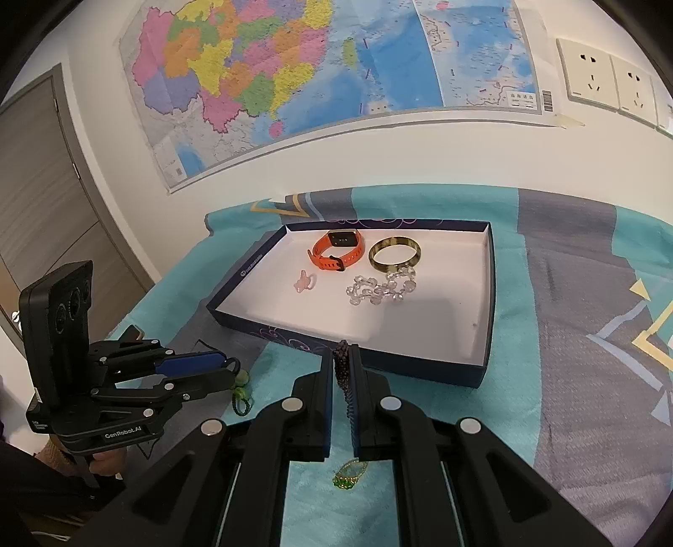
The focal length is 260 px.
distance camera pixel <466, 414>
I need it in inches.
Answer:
approximately 5.8 inches
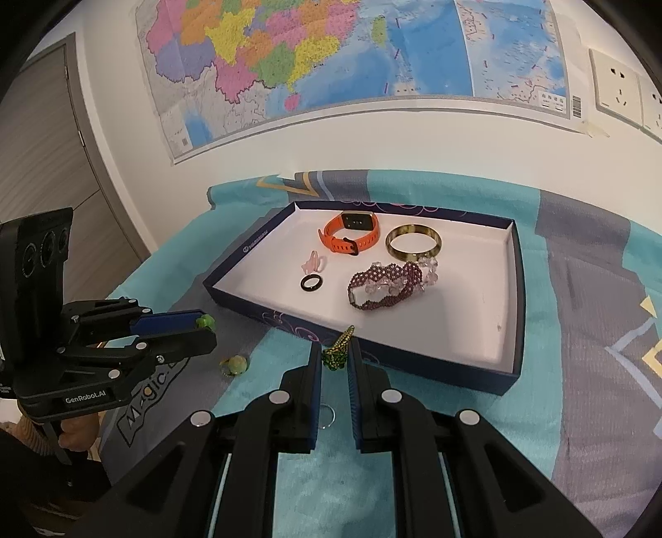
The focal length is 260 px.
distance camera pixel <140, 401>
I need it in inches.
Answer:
approximately 7.1 inches
